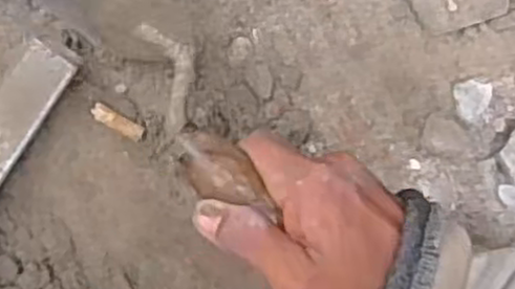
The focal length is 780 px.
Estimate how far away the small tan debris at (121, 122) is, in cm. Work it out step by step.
Endpoints: (91, 108), (144, 137)
Physical size ~ 3.6 cm
Apparent size = sqrt((144 - 91)**2 + (137 - 108)**2) = 60 px
Distance = focal length * physical size / apparent size = 780 * 3.6 / 60 = 46.8 cm
